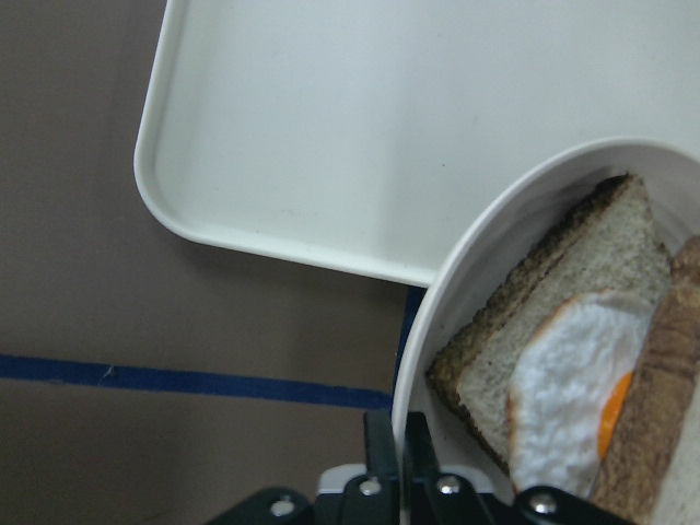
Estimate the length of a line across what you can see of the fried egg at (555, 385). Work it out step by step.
Real size ≈ 3.3 cm
Edge pixels: (514, 371), (620, 407)
Size in the image = sqrt((620 - 514)^2 + (407 - 371)^2) = 112 px
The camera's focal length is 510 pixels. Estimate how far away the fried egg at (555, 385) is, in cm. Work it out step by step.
Depth = focal length * real size / size in the image = 510 * 3.3 / 112 = 15.0 cm
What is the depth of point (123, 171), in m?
0.224
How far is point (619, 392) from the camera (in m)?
0.153
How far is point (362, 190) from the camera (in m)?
0.253
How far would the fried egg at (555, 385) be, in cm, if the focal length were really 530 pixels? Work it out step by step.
Depth = focal length * real size / size in the image = 530 * 3.3 / 112 = 15.6 cm
